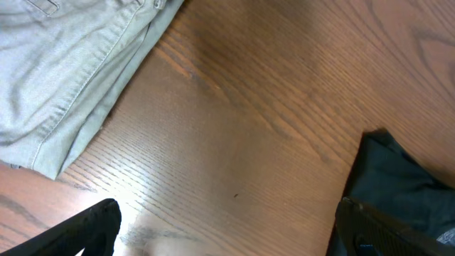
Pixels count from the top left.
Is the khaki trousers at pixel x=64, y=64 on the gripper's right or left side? left
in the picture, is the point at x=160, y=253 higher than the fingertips no
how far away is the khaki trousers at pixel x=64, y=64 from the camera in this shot around 213 millimeters
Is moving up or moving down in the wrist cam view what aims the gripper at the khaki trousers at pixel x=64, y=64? up
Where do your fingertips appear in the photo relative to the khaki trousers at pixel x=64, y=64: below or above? below
